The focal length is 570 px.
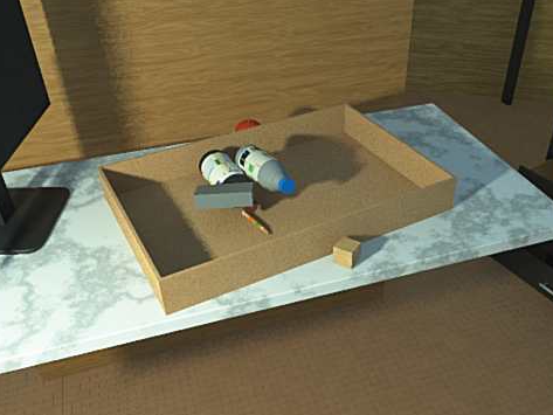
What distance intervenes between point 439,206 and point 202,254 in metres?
0.469

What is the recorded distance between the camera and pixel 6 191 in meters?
1.144

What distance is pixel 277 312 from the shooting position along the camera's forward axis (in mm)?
2084

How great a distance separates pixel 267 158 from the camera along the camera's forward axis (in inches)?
43.60

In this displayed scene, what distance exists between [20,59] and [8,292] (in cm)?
50.9

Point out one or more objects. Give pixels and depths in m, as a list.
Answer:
- bottle [264, 168]: 1.083 m
- cube [346, 253]: 0.980 m
- block [223, 195]: 1.055 m

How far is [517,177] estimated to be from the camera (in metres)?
1.225

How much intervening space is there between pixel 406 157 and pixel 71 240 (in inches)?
27.55

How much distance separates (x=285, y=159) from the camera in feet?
4.322

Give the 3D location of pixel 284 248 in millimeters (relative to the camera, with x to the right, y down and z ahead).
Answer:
(14, 70, 969)

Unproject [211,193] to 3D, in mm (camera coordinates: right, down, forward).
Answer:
(-120, -26, 1058)

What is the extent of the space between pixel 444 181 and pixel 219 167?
450 millimetres

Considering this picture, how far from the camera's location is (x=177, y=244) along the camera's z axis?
1069 mm

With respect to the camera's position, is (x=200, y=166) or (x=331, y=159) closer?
(x=200, y=166)

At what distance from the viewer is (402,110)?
1.517m

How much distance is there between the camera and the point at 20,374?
196.6 centimetres
